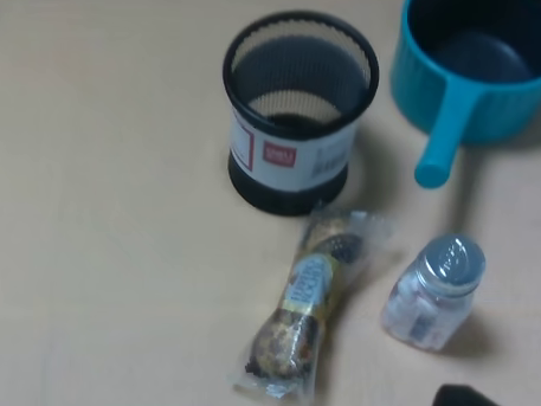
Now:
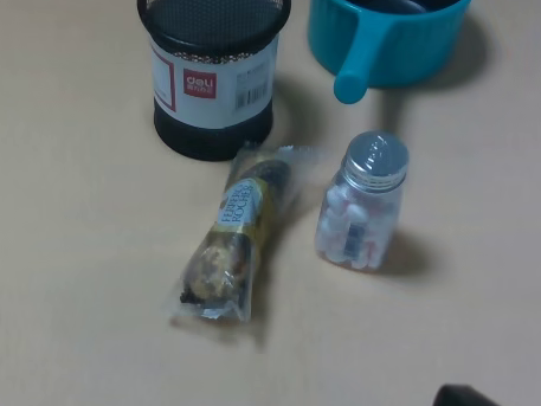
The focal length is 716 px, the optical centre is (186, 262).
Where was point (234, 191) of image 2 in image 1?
[306, 266]
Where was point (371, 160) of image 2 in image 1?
[446, 266]
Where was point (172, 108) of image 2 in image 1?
[248, 167]
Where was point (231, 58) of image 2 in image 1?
[313, 137]
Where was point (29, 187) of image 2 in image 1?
[103, 231]
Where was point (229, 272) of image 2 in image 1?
[295, 354]
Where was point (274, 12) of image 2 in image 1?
[360, 91]
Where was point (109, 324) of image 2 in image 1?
[174, 384]
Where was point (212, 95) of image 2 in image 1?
[290, 164]
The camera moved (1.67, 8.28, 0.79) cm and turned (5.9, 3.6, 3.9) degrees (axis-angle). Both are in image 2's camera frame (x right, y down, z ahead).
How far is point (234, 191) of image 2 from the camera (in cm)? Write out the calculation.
Match in image 1: (306, 266)
Lens distortion: small
With the camera's turn undone = (306, 266) rotated by (-5.9, -3.6, -3.9) degrees = (263, 333)
Shift in y = 333 - 191 = 142 px
Pixels from centre = 333 - 262 = 71 px
Depth = (focal length · move down - pixels from centre · move ahead) / shift = (716 · 8.28 - 71 · 0.79) / 142 = (5928.48 - 56.09) / 142 = 5872.39 / 142 = 41.4 cm
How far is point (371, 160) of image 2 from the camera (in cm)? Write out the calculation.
Match in image 1: (446, 266)
Lens distortion: small
With the camera's turn undone = (446, 266) rotated by (-5.9, -3.6, -3.9) degrees = (399, 323)
Shift in y = 323 - 160 = 163 px
Pixels from centre = 323 - 262 = 61 px
Depth = (focal length · move down - pixels from centre · move ahead) / shift = (716 · 8.28 - 61 · 0.79) / 163 = (5928.48 - 48.19) / 163 = 5880.29 / 163 = 36.1 cm
